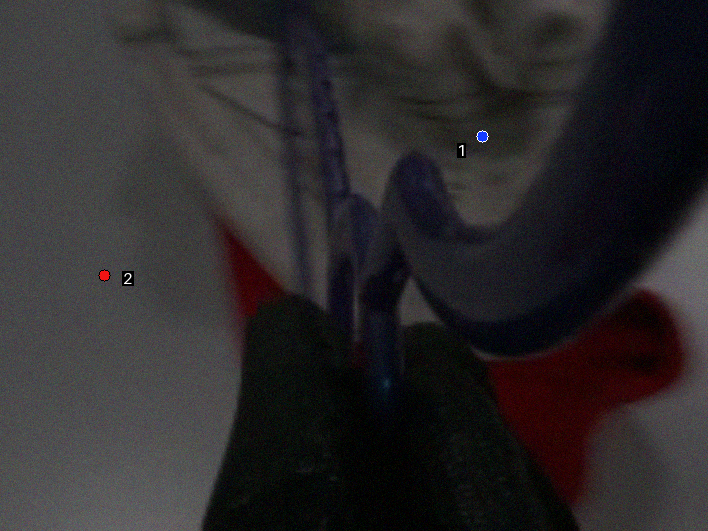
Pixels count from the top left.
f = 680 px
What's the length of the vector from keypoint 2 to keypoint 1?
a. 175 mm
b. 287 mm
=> a.
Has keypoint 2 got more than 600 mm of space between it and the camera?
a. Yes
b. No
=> b.
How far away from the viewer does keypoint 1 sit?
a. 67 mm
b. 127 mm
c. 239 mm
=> c.
